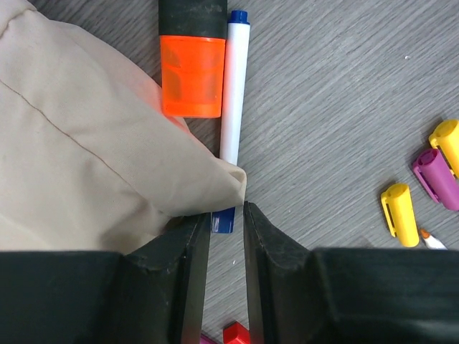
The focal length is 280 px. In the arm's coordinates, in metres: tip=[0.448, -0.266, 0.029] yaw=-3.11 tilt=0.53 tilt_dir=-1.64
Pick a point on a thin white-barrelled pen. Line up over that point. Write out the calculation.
Thin white-barrelled pen: at (233, 93)
Spot straight below the gripper: (225, 204)
Gap right in the picture: about 0.003 m
Gap up in the picture: about 0.058 m
Picture right, in the arm's axes = (cos(yaw), sin(yaw)) = (cos(-3.11), sin(-3.11)) = (-1.000, -0.032)
Picture up, in the arm's axes = (-sin(yaw), cos(yaw)) = (0.032, -1.000)
Move = gap right * picture right + gap up * picture up = 0.003 * (-1.000, -0.032) + 0.058 * (0.032, -1.000) = (-0.001, -0.058) m
New position = tip + move = (0.448, -0.266) + (-0.001, -0.058) = (0.447, -0.324) m
Length of the move = sqrt((-0.001)^2 + (-0.058)^2) = 0.058 m
Lined up before the move (within 0.02 m)? 0.058 >= 0.02, so no
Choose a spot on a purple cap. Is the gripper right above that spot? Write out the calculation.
Purple cap: at (434, 168)
Spot straight below the gripper: (225, 204)
Gap right in the picture: about 0.110 m
Gap up in the picture: about 0.021 m
Picture right, in the arm's axes = (cos(yaw), sin(yaw)) = (cos(-3.11), sin(-3.11)) = (-1.000, -0.032)
Picture up, in the arm's axes = (-sin(yaw), cos(yaw)) = (0.032, -1.000)
Move = gap right * picture right + gap up * picture up = 0.110 * (-1.000, -0.032) + 0.021 * (0.032, -1.000) = (-0.109, -0.025) m
New position = tip + move = (0.448, -0.266) + (-0.109, -0.025) = (0.339, -0.291) m
Length of the move = sqrt((-0.109)^2 + (-0.025)^2) = 0.112 m
Lined up (within 0.02 m)? 0.112 >= 0.02, so no
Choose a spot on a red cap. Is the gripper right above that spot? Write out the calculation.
Red cap: at (237, 333)
Spot straight below the gripper: (225, 204)
Gap right in the picture: about 0.008 m
Gap up in the picture: about -0.101 m
Picture right, in the arm's axes = (cos(yaw), sin(yaw)) = (cos(-3.11), sin(-3.11)) = (-1.000, -0.032)
Picture up, in the arm's axes = (-sin(yaw), cos(yaw)) = (0.032, -1.000)
Move = gap right * picture right + gap up * picture up = 0.008 * (-1.000, -0.032) + (-0.101) * (0.032, -1.000) = (-0.011, 0.101) m
New position = tip + move = (0.448, -0.266) + (-0.011, 0.101) = (0.437, -0.165) m
Length of the move = sqrt((-0.011)^2 + 0.101^2) = 0.102 m
Lined up (within 0.02 m)? 0.102 >= 0.02, so no
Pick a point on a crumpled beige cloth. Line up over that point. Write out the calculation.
Crumpled beige cloth: at (86, 143)
Spot straight below the gripper: (225, 204)
Gap right in the picture: about -0.047 m
Gap up in the picture: about 0.045 m
Picture right, in the arm's axes = (cos(yaw), sin(yaw)) = (cos(-3.11), sin(-3.11)) = (-1.000, -0.032)
Picture up, in the arm's axes = (-sin(yaw), cos(yaw)) = (0.032, -1.000)
Move = gap right * picture right + gap up * picture up = -0.047 * (-1.000, -0.032) + 0.045 * (0.032, -1.000) = (0.048, -0.043) m
New position = tip + move = (0.448, -0.266) + (0.048, -0.043) = (0.496, -0.309) m
Length of the move = sqrt(0.048^2 + (-0.043)^2) = 0.064 m
Lined up before the move (within 0.02 m)? 0.064 >= 0.02, so no
